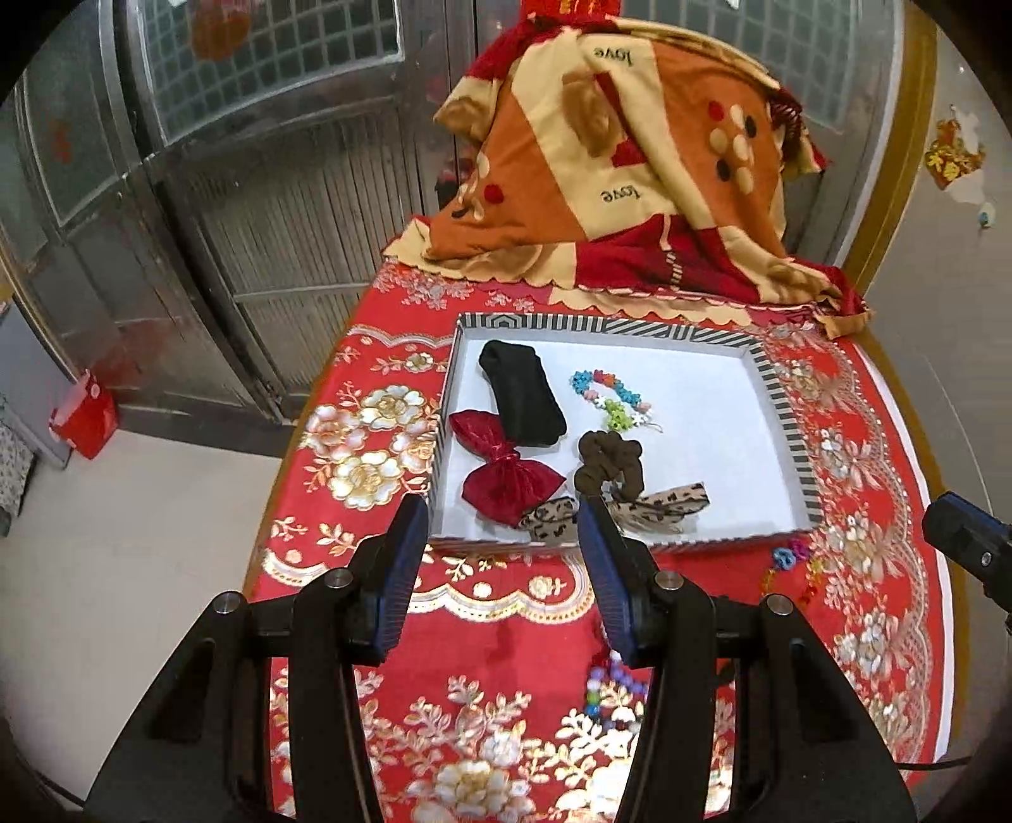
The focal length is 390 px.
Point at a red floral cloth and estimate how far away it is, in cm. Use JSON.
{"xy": [475, 721], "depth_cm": 20.3}
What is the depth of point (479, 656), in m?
0.232
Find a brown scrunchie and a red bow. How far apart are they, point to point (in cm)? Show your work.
Brown scrunchie: pixel (609, 458), depth ~ 29.7 cm
Red bow: pixel (507, 487), depth ~ 28.1 cm
Gap across the image ~ 8.2 cm
Depth gap = 29.7 - 28.1 = 1.6 cm
Straight-line distance = sqrt(gap across the image**2 + depth gap**2) = sqrt(8.2**2 + 1.6**2) = 8.4 cm
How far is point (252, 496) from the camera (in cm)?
118.5
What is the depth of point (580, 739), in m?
0.192
